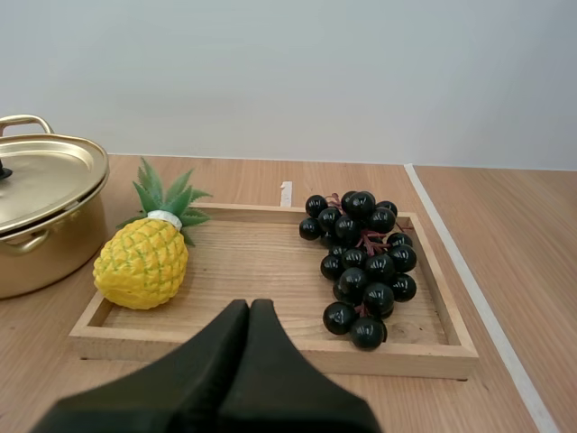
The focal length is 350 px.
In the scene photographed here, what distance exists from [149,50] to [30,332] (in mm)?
321

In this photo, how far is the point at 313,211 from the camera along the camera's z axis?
31.1 cm

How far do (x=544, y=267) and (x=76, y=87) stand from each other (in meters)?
0.559

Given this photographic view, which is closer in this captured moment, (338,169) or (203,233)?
(203,233)

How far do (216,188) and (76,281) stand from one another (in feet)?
0.598

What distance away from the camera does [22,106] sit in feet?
1.476

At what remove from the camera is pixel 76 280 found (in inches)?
11.59

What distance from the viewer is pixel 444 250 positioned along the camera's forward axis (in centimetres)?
33.7

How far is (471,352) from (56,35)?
0.518m

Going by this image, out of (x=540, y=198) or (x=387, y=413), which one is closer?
(x=387, y=413)

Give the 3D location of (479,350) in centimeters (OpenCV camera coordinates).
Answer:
(13.5, 9.4, 24.9)

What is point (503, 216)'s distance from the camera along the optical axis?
1.269 feet

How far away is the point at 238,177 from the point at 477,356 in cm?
32.3

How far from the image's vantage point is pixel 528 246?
345mm

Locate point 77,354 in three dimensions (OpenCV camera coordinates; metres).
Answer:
(-0.147, 0.093, 0.238)

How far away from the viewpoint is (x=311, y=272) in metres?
0.296

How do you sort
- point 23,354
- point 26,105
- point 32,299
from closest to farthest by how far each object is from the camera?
point 23,354 → point 32,299 → point 26,105

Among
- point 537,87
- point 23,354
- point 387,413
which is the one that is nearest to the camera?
point 387,413

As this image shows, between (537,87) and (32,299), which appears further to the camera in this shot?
(537,87)

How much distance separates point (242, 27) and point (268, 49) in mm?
35

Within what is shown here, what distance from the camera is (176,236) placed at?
26.0cm

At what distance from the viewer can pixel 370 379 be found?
0.750 feet

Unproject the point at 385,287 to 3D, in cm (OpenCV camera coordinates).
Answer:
(6.3, 4.5, 23.1)
